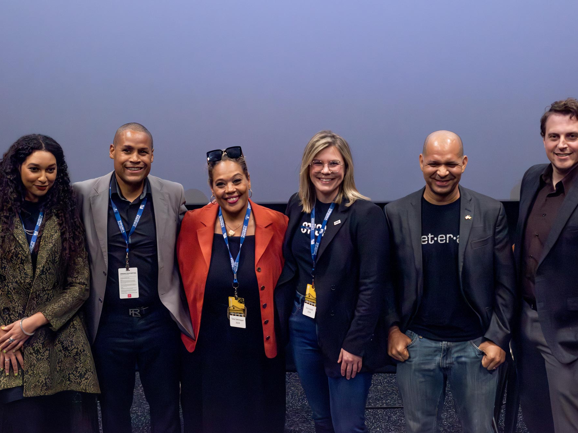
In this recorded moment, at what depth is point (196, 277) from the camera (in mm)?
2185

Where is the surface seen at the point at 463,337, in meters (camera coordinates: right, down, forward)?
(0.71, 0.49, 1.98)

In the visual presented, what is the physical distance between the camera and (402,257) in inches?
80.2

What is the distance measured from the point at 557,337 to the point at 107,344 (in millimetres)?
1918

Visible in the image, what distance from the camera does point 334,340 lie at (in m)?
2.05

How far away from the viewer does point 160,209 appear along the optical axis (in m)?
2.31

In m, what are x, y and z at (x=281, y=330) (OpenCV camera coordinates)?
(-0.03, 0.51, 2.21)

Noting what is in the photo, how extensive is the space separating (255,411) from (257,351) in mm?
277

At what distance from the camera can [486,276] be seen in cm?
197

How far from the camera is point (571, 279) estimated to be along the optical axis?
1.93 meters

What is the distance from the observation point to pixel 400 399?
3.45m

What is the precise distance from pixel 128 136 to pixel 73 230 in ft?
1.60

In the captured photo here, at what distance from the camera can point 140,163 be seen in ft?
7.39

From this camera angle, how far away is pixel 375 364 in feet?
6.77

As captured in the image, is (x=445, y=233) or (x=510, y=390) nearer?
(x=445, y=233)

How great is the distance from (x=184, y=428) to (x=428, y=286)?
1.27 m

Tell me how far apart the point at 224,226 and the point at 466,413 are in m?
1.29

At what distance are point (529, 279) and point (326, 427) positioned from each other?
1.09 meters

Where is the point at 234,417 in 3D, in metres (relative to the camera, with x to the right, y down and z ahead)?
(-0.25, 0.91, 2.22)
